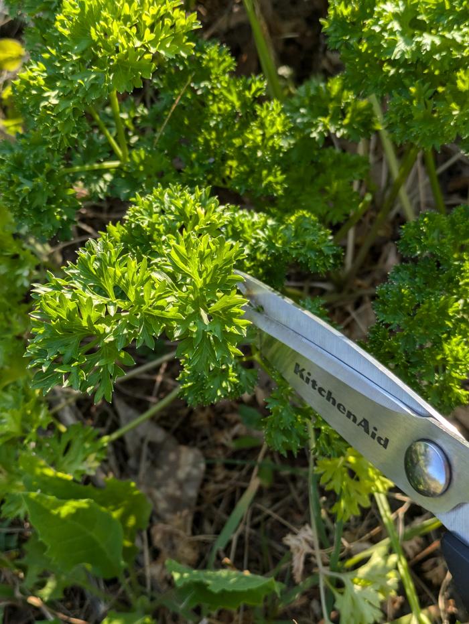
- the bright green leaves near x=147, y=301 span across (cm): 5.4
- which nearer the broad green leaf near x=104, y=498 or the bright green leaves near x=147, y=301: bright green leaves
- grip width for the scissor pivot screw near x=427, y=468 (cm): 1.3
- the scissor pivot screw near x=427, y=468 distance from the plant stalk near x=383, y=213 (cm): 10.5
